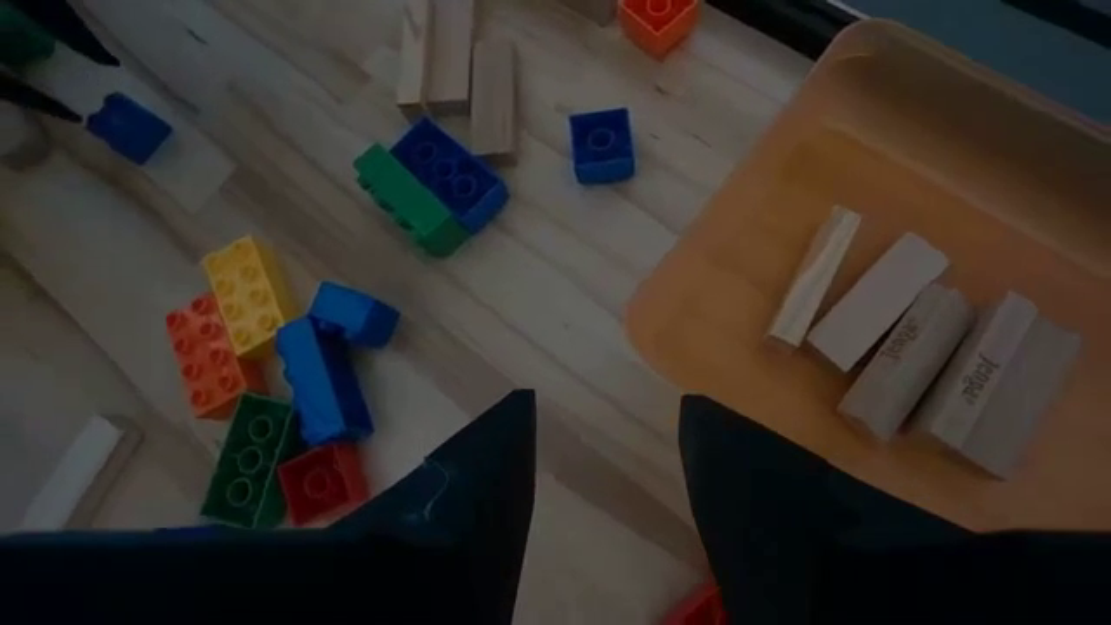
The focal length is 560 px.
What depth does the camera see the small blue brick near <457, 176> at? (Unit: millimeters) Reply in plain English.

From where the picture was taken, the small blue brick near <457, 176> is about 303 mm away.

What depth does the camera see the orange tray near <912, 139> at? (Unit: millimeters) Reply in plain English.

From where the picture was taken, the orange tray near <912, 139> is about 288 mm away.

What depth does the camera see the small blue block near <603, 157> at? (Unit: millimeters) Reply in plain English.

From where the picture was taken, the small blue block near <603, 157> is about 300 mm away.

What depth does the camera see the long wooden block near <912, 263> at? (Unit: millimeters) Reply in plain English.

From where the picture was taken, the long wooden block near <912, 263> is about 267 mm away.

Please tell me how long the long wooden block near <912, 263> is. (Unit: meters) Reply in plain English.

The estimated length of the long wooden block near <912, 263> is 0.07 m.

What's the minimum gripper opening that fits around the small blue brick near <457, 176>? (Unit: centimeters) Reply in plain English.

The true width of the small blue brick near <457, 176> is 3 cm.

